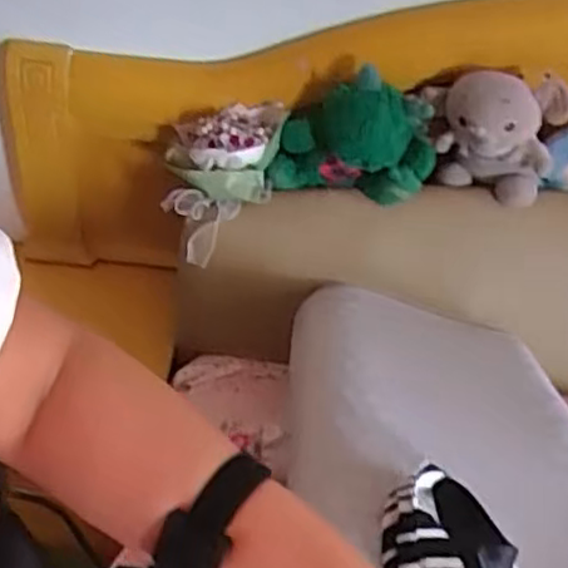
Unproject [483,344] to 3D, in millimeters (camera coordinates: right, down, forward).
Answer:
(284, 85, 1160)

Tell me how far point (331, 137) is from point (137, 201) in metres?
0.363

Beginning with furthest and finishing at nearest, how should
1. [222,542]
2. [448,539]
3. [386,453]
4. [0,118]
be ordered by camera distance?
[0,118] > [386,453] > [448,539] > [222,542]

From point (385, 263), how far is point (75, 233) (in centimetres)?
56.1

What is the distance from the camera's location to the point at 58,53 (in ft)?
4.039

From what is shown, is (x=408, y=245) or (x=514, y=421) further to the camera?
(x=408, y=245)

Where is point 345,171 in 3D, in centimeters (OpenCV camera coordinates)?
(9.3, -17.2, 121.2)

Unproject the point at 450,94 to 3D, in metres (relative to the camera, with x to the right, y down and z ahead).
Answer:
(0.246, -0.280, 1.180)

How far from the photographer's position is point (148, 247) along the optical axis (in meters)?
1.403

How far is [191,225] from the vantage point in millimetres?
1244

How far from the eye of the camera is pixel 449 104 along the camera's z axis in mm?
1189

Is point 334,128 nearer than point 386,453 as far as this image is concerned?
No

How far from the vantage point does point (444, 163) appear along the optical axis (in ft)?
4.039

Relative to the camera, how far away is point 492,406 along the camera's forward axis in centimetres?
102.1

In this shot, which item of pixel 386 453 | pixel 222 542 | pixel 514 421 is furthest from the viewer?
pixel 514 421

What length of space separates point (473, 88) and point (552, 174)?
0.196 meters

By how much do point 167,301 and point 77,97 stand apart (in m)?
0.387

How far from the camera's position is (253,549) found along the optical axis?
40.6cm

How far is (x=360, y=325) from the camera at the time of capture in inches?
46.04

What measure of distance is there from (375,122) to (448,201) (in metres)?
0.213

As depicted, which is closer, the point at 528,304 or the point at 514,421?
the point at 514,421

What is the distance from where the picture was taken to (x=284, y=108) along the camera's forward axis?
1.196 m

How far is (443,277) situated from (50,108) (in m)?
0.737
